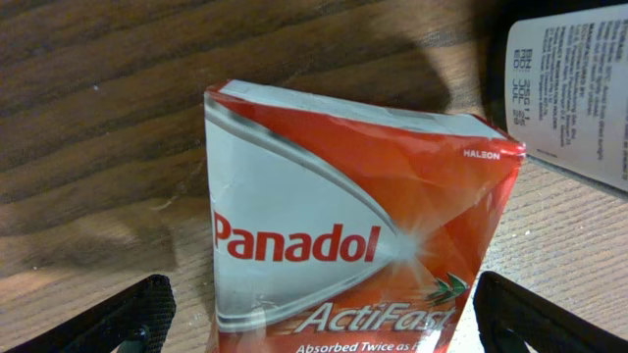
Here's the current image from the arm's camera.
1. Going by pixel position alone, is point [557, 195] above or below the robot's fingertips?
above
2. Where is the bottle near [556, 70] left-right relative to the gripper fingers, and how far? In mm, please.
right: 55 mm
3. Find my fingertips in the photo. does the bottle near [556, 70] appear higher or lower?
higher
